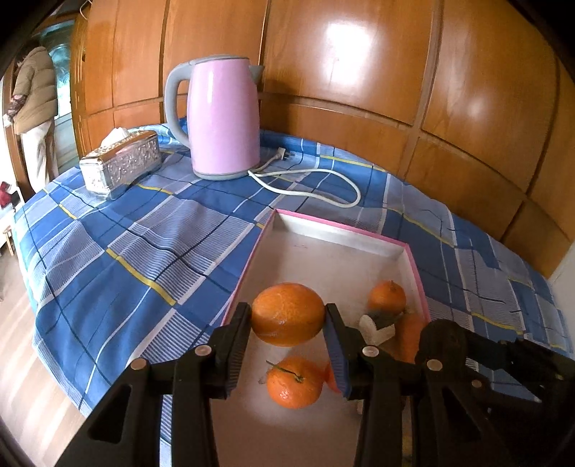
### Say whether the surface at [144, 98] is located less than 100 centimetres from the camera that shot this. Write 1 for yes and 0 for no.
1

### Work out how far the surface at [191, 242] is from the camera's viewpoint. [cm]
approx. 25.5 centimetres

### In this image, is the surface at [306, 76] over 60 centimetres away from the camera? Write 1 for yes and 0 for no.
0

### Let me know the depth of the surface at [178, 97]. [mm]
approx. 501 millimetres

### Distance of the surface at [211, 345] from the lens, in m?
approx. 0.081 metres

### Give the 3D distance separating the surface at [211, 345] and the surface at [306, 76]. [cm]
approx. 53.6 centimetres

